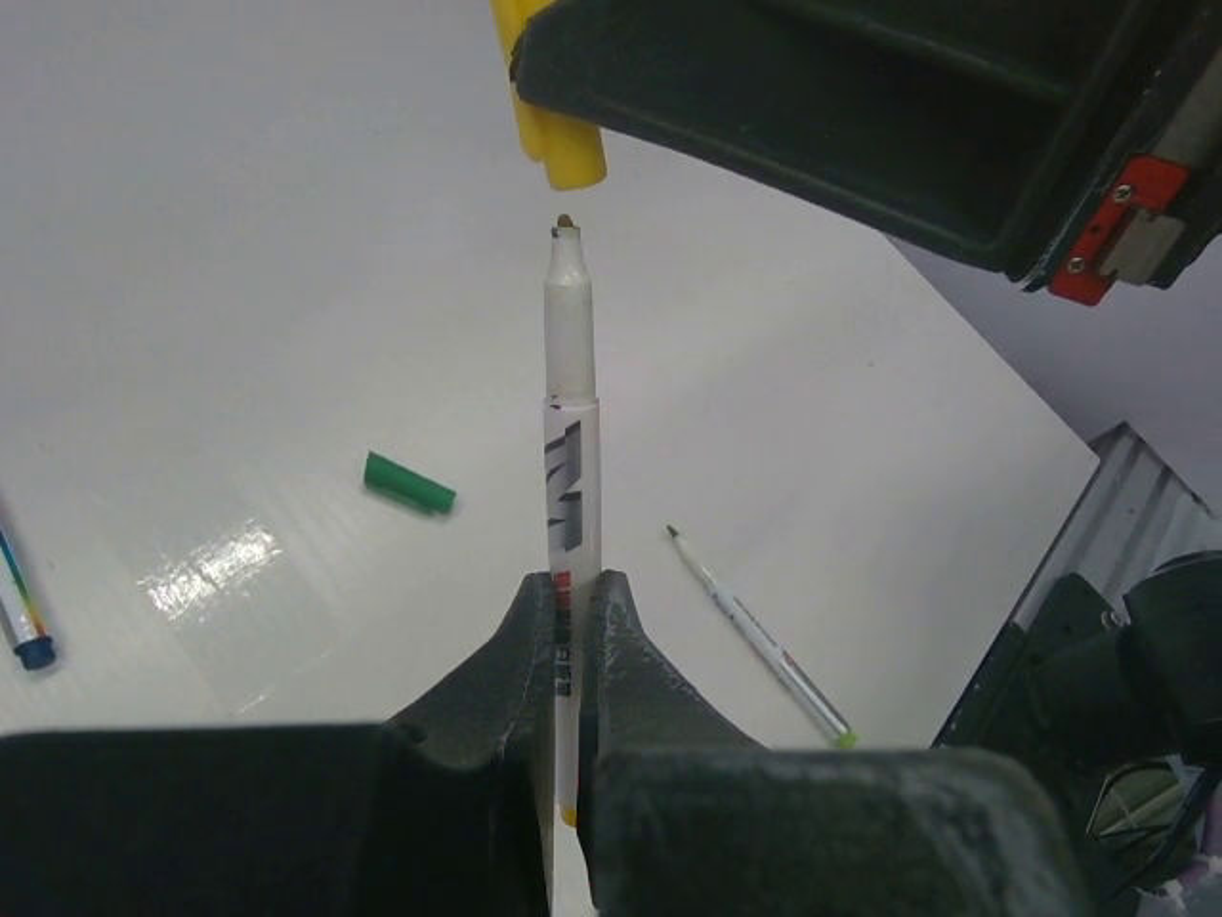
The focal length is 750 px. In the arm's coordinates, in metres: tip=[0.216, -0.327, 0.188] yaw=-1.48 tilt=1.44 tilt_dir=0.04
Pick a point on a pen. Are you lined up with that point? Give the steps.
Pen: at (569, 423)
Spot straight below the gripper: (579, 589)
Gap right in the image ~ -0.014 m
Gap up in the image ~ 0.015 m
Image right, in the arm's axes = (cos(yaw), sin(yaw)) = (cos(-1.48), sin(-1.48)) = (0.091, -0.996)
Image up, in the arm's axes = (-sin(yaw), cos(yaw)) = (0.996, 0.091)
Move = gap right * image right + gap up * image up = -0.014 * (0.091, -0.996) + 0.015 * (0.996, 0.091) = (0.014, 0.015) m
New position = tip + move = (0.216, -0.327) + (0.014, 0.015) = (0.230, -0.312) m
Length of the move = sqrt(0.014**2 + 0.015**2) = 0.021 m
Lined up (within 0.02 m)? 0.021 >= 0.02, so no
